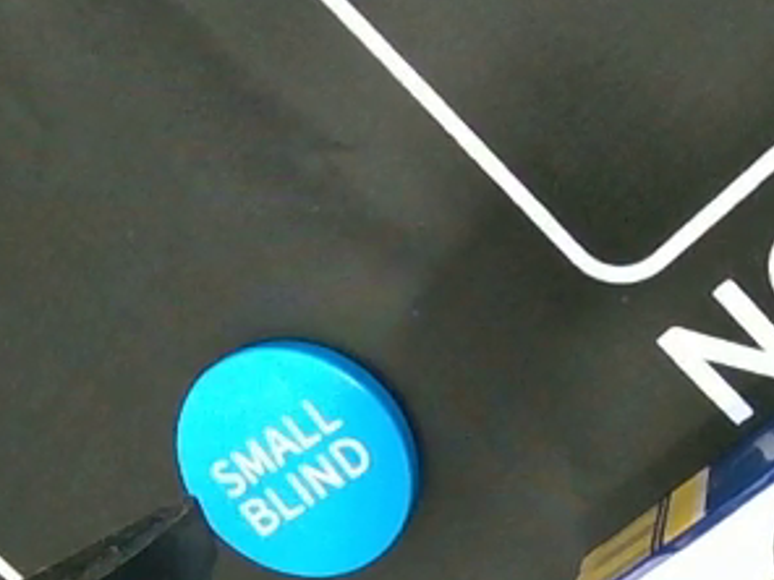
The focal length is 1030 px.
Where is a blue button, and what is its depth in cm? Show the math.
Location: (294, 440)
Edges: (236, 354), (365, 564)
Size in pixels = √((365 - 236)² + (564 - 354)²) = 246 px
Real size ≈ 4.9 cm
Distance = focal length × real size / size in pixels = 1030 × 4.9 / 246 = 20.5 cm
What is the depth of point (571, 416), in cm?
19.3
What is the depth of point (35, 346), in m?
0.21
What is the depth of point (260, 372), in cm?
19.8
